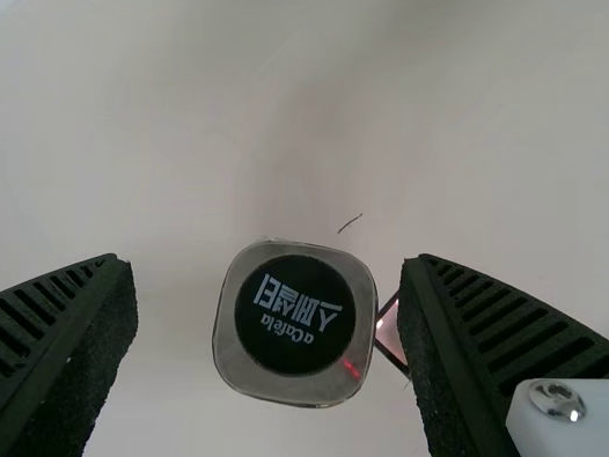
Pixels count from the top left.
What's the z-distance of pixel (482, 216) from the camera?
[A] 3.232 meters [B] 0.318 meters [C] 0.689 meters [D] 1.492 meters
[B] 0.318 meters
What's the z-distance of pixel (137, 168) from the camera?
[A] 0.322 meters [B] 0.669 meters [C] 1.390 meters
[A] 0.322 meters
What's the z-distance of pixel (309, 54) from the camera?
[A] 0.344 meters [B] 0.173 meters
[A] 0.344 meters
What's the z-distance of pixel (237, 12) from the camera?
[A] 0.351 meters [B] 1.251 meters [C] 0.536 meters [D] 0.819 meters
[A] 0.351 meters
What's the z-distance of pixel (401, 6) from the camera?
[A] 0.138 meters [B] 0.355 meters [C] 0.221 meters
[B] 0.355 meters
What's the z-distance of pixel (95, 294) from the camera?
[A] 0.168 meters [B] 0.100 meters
[B] 0.100 meters
